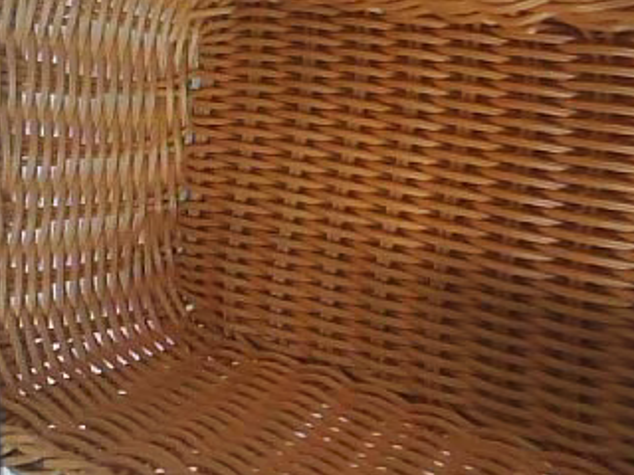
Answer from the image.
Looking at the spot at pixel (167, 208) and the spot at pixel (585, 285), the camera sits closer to the spot at pixel (585, 285).
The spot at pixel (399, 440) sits 305 mm from the camera.
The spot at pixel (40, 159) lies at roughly 353 mm from the camera.
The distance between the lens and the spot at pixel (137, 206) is 376 mm.
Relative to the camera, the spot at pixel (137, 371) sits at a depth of 358 mm.
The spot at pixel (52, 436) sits 321 mm from the camera.
